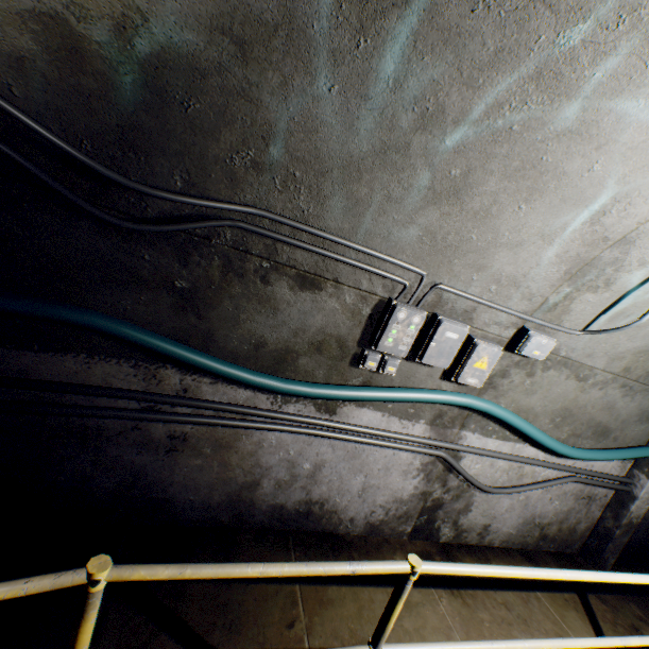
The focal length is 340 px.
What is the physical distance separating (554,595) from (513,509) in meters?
0.80

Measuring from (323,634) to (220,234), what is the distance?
2.73 metres

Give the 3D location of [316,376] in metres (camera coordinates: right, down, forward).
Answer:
(-0.07, 0.41, 2.66)

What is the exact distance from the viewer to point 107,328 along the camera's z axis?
1951 mm

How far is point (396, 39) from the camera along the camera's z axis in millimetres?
1444

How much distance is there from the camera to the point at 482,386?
306cm

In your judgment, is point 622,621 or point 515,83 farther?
point 622,621

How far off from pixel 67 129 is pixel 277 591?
310 centimetres

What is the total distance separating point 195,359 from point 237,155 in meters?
1.24

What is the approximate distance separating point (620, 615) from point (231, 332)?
476 cm

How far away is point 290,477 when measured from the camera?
2.90 meters

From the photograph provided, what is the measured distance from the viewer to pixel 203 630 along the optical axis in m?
2.10

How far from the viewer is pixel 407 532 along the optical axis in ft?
11.2

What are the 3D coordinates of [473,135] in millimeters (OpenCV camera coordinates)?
(783, -994, 1780)

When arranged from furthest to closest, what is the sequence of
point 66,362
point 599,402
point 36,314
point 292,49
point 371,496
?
point 599,402 → point 371,496 → point 66,362 → point 36,314 → point 292,49

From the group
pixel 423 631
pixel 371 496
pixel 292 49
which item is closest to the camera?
pixel 292 49

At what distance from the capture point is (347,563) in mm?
1395

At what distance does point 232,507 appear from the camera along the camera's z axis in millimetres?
2819

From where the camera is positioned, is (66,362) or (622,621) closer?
(66,362)

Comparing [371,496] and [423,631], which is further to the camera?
[371,496]

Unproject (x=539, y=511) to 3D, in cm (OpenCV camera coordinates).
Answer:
(241, 210, 378)

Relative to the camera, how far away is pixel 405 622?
2567 mm

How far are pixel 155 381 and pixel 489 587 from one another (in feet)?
11.5
